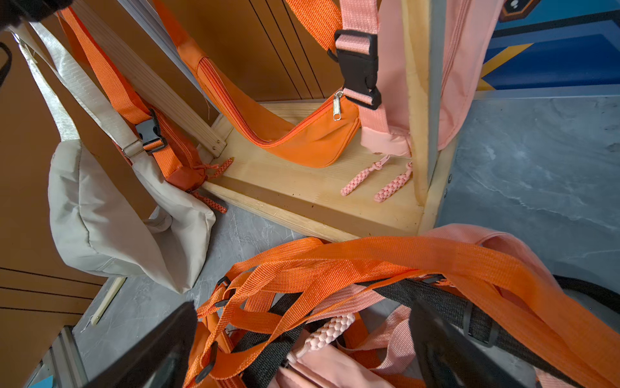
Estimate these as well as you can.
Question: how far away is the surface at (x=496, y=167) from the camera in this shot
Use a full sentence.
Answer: The distance between the camera and the surface at (x=496, y=167) comes out to 296 mm.

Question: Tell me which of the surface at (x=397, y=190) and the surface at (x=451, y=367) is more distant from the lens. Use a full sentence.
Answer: Of the surface at (x=397, y=190) and the surface at (x=451, y=367), the camera is farther from the surface at (x=397, y=190).

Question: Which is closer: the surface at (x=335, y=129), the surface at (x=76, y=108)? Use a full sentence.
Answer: From the camera's viewpoint, the closer of the surface at (x=335, y=129) and the surface at (x=76, y=108) is the surface at (x=335, y=129).

